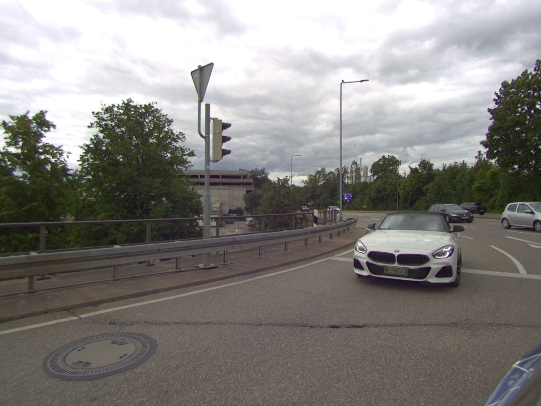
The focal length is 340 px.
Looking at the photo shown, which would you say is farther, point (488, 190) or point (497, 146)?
point (488, 190)

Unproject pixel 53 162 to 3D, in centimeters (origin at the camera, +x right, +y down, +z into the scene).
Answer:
(-1449, -262, 2167)

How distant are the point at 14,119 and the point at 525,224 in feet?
103

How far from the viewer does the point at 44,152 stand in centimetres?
2247

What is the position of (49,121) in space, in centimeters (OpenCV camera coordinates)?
(-1557, -548, 2288)

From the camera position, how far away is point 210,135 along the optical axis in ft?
24.5

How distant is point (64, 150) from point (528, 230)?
27.4 meters

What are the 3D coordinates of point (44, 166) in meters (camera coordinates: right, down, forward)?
(-14.98, -2.32, 21.51)

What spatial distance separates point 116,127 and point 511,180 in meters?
44.8

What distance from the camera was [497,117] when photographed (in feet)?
134

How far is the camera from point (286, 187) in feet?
158

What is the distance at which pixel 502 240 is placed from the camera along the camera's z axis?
13063 millimetres

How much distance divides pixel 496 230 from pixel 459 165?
44.3 metres

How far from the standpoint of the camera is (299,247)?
10.6 metres

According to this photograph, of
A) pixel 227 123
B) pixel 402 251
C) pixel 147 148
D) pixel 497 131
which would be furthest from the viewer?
pixel 497 131

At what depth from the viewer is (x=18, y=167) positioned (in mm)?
19978

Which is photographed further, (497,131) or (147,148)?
(497,131)

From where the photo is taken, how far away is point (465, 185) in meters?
51.4

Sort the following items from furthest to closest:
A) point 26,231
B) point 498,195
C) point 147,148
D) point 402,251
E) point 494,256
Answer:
1. point 498,195
2. point 26,231
3. point 147,148
4. point 494,256
5. point 402,251

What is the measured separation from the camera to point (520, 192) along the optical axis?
43.7 metres

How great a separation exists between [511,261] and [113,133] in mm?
19736

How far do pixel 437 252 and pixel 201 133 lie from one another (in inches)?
200

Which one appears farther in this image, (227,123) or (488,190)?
(488,190)
